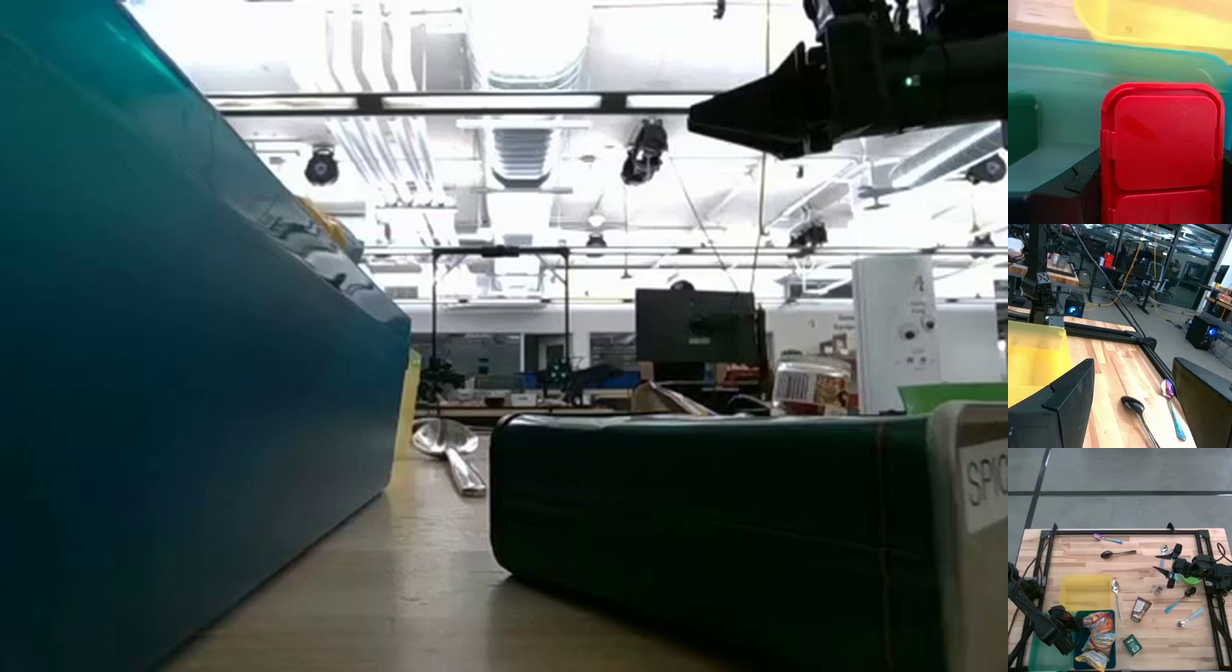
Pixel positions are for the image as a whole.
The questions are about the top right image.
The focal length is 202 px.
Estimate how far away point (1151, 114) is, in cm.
7.0
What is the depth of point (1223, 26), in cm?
15.7
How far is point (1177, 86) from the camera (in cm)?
7.1
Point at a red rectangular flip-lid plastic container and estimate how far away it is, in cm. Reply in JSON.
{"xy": [1162, 152], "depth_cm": 7.1}
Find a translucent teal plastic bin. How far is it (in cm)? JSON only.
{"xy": [1125, 69], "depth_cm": 15.7}
